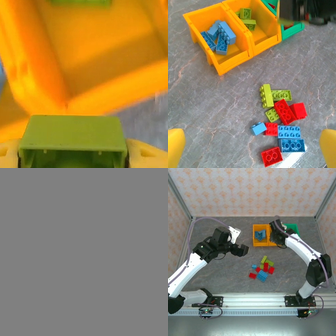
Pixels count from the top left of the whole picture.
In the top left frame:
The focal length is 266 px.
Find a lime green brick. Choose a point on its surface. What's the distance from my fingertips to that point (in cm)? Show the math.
Where the fingertips would meet: at (77, 153), depth ~ 9.3 cm
Lime green brick: at (72, 147), depth ~ 7.8 cm
Forward = object depth - fingertip depth = 7.8 - 9.3 = -1.5 cm
Right of the fingertips ~ -0.2 cm
Down from the fingertips ~ -0.7 cm
Total distance = sqrt(forward**2 + right**2 + down**2) = sqrt((-1.5)**2 + (-0.2)**2 + (-0.7)**2) = 1.7 cm
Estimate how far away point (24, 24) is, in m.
0.217
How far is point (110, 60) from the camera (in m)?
0.256
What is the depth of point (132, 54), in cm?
25.1
